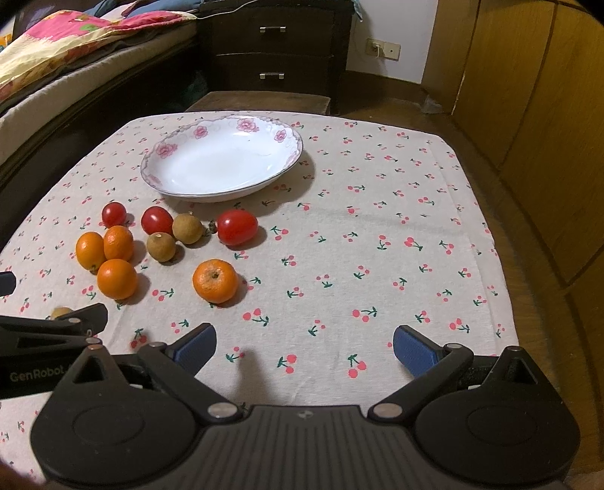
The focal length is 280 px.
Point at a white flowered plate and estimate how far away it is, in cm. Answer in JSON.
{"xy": [223, 159], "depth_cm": 32.4}
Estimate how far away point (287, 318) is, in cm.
20.6
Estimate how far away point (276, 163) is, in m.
0.310
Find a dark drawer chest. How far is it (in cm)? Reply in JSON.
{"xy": [271, 45], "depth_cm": 81.4}
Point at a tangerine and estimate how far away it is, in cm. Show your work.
Position in the image: (214, 276)
Edges: (206, 300), (225, 261)
Size in the image = √((225 − 206)² + (300 − 261)²) = 43 px
True size ≈ 3.2 cm
Distance from the camera = focal length × true size ÷ size in the image = 280 × 3.2 ÷ 43 = 20.8 cm
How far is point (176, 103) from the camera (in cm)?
76.5
